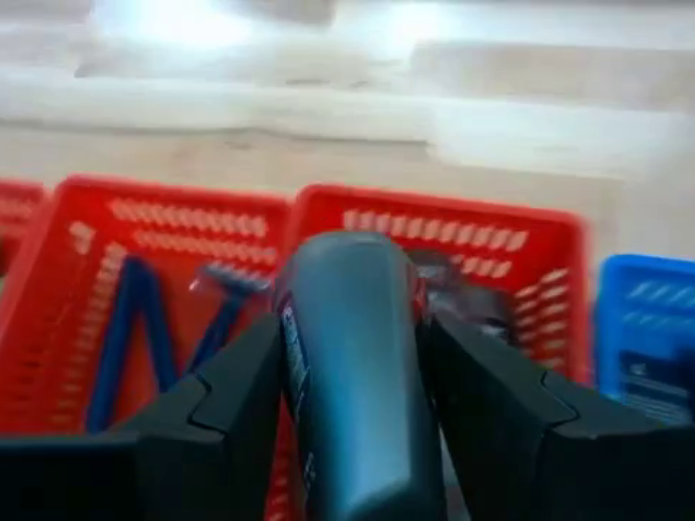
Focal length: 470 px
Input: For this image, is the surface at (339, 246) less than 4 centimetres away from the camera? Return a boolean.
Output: False
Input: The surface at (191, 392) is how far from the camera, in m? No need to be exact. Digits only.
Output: 0.07
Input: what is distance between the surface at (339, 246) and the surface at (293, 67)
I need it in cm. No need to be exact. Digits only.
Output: 22
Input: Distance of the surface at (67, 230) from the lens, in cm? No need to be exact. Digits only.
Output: 20
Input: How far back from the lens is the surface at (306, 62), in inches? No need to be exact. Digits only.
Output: 11
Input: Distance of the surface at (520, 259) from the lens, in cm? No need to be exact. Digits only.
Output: 20
